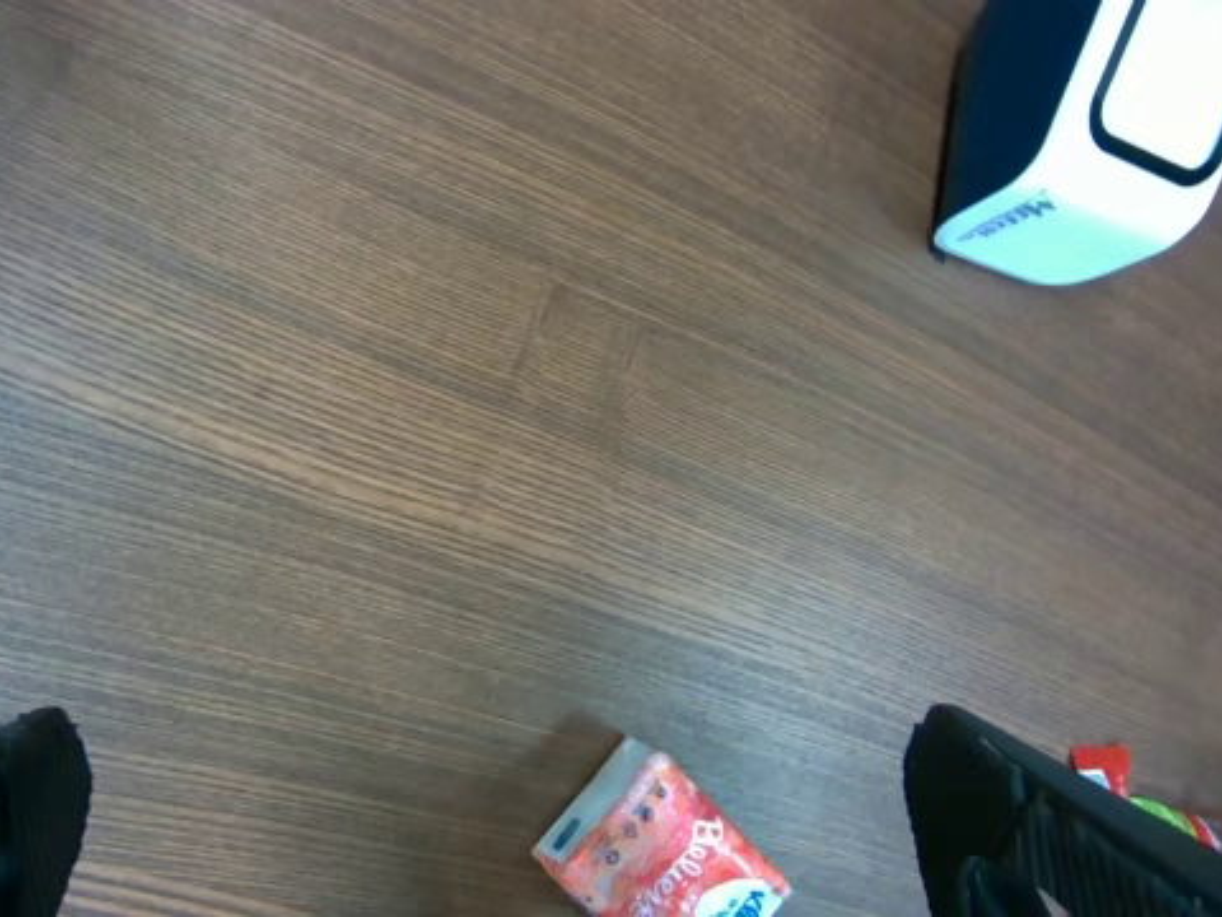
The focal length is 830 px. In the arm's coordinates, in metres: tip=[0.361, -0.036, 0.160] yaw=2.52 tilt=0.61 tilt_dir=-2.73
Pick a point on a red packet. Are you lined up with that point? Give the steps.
Red packet: at (642, 849)
Spot straight below the gripper: (311, 597)
Error right in the picture ≈ 0.105 m
Error up in the picture ≈ -0.083 m
Picture right, in the arm's axes = (cos(yaw), sin(yaw)) = (cos(2.52), sin(2.52)) = (-0.813, 0.582)
Picture up, in the arm's axes = (-sin(yaw), cos(yaw)) = (-0.582, -0.813)
Move = error right × picture right + error up × picture up = 0.105 × (-0.813, 0.582) + (-0.083) × (-0.582, -0.813) = (-0.037, 0.129) m
Target = tip + move = (0.361, -0.036) + (-0.037, 0.129) = (0.324, 0.093) m
Length of the move = √((-0.037)² + 0.129²) = 0.134 m
Lined up (within 0.02 m)? 0.134 ≥ 0.02, so no
